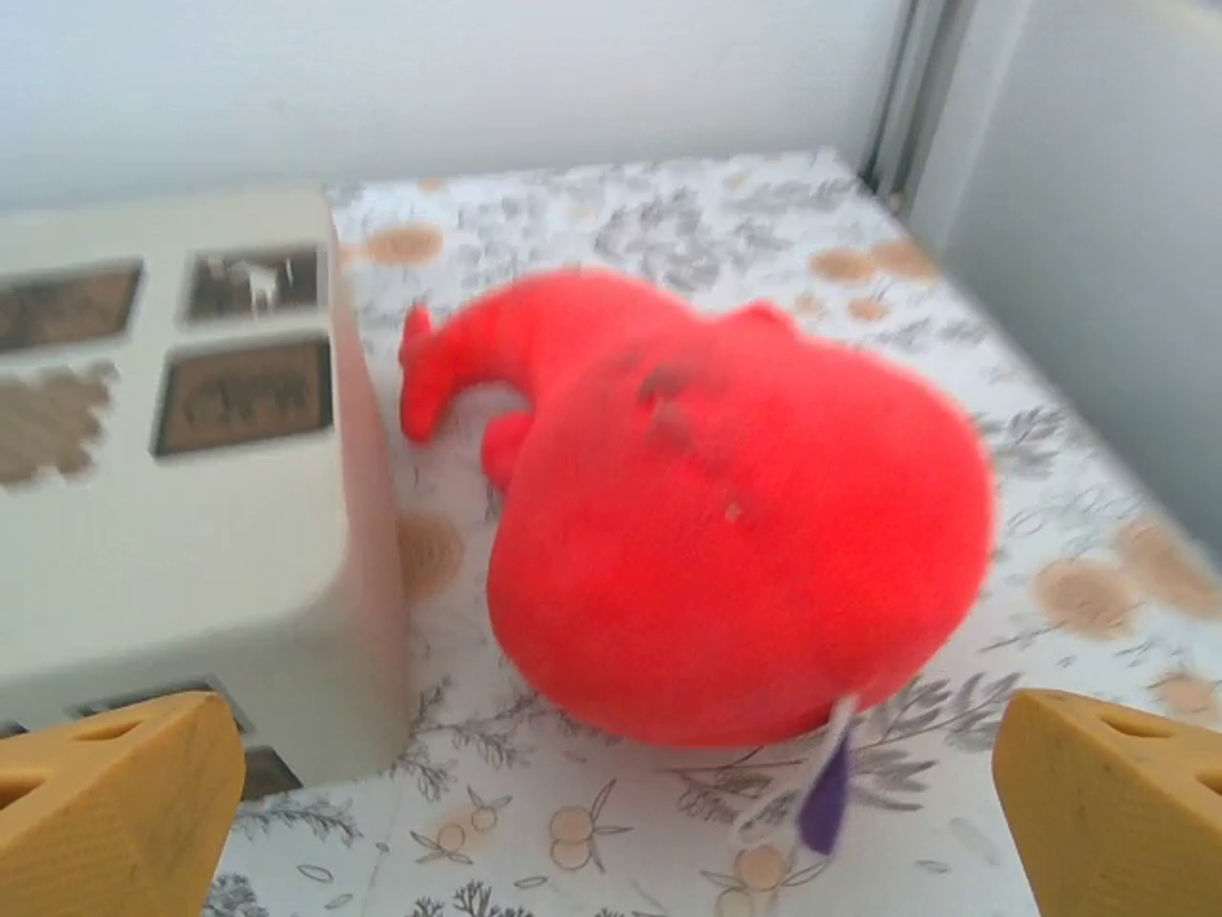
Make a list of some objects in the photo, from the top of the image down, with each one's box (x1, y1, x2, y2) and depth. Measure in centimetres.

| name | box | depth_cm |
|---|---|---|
| white shape sorter box | [0, 187, 411, 799] | 16.0 |
| red plush whale toy | [399, 269, 993, 747] | 14.8 |

